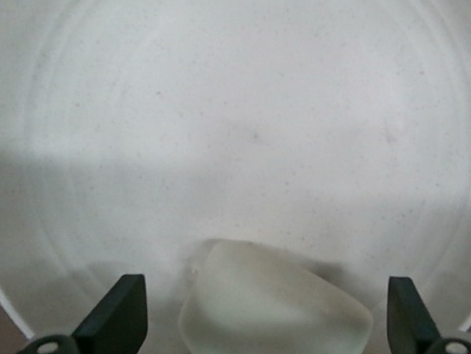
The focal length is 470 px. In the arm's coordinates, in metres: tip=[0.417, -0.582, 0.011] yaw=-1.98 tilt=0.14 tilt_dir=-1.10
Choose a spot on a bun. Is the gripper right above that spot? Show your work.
Bun: pixel (275, 323)
Where the gripper would land: (266, 308)
Gap right in the picture: about 0.002 m
Gap up in the picture: about 0.003 m
Picture right, in the arm's axes = (cos(yaw), sin(yaw)) = (cos(-1.98), sin(-1.98)) = (-0.398, -0.917)
Picture up, in the arm's axes = (-sin(yaw), cos(yaw)) = (0.917, -0.398)
Move = gap right * picture right + gap up * picture up = 0.002 * (-0.398, -0.917) + 0.003 * (0.917, -0.398) = (0.002, -0.003) m
New position = tip + move = (0.417, -0.582) + (0.002, -0.003) = (0.419, -0.585) m
Distance to move = sqrt(0.002^2 + (-0.003)^2) = 0.004 m
Lined up (within 0.02 m)? 0.004 < 0.02, so yes
